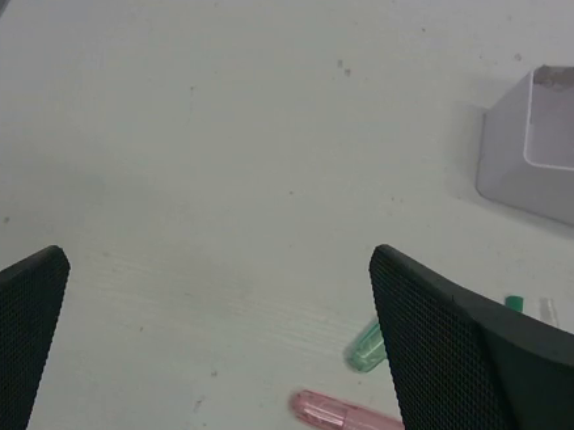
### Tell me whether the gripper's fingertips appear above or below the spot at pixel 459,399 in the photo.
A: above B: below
A: above

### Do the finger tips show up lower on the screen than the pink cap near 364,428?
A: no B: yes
A: no

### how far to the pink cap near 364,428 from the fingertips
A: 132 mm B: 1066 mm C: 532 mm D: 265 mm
D: 265 mm

